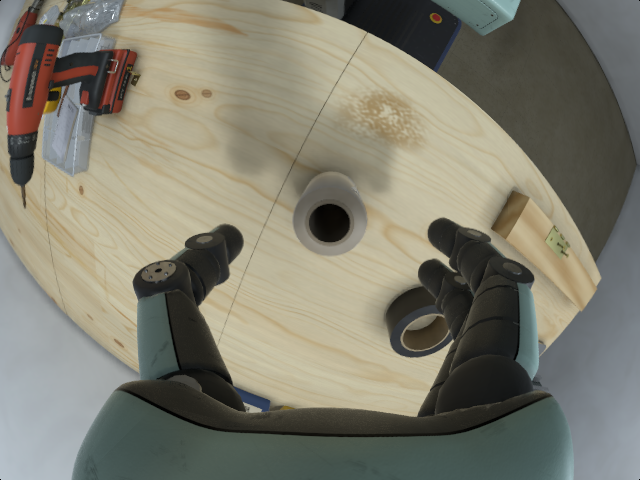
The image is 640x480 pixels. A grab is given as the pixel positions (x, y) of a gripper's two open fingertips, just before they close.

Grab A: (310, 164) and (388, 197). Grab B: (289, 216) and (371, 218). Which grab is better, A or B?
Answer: B

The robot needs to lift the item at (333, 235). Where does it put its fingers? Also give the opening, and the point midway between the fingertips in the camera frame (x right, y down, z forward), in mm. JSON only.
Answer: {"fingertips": [[287, 209], [374, 215]], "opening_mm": 87, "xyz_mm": [11, -27, 234]}

